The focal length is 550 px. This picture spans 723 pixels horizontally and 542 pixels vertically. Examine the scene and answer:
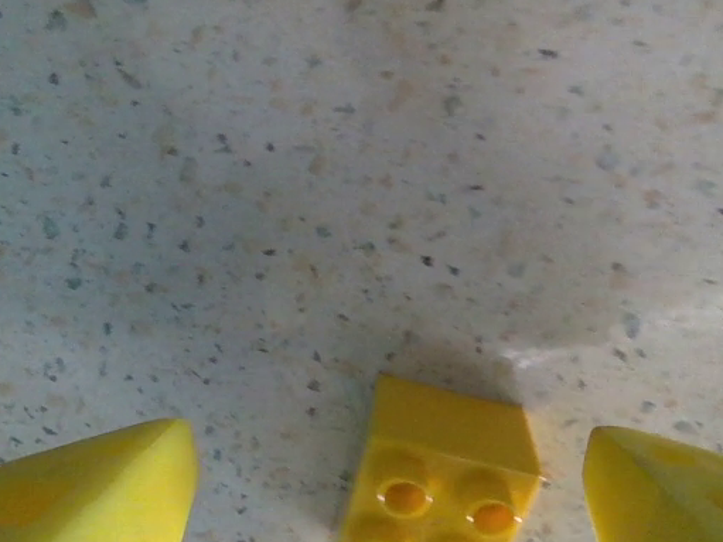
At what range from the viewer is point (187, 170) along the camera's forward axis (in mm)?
100

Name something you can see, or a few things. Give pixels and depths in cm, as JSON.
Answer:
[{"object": "yellow brick", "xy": [444, 466], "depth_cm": 9.8}]

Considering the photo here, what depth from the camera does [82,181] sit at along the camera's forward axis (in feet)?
0.34

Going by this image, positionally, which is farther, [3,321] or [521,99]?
[3,321]

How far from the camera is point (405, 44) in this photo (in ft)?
0.29

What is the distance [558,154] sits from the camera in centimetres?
9.2

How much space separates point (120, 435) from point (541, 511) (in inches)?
3.61

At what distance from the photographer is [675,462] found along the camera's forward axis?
75 millimetres

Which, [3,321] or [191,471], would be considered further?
[3,321]

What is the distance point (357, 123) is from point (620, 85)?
0.04 metres

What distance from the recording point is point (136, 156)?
0.10 meters

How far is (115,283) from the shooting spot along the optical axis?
111mm

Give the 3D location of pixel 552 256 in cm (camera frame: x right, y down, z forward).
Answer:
(3.5, -0.3, 10.0)

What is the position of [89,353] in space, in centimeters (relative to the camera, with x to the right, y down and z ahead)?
(-5.7, 1.7, 11.8)

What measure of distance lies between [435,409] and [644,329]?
0.04 meters

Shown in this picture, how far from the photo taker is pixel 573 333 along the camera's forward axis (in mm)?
106

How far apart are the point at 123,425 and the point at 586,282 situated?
0.10 metres
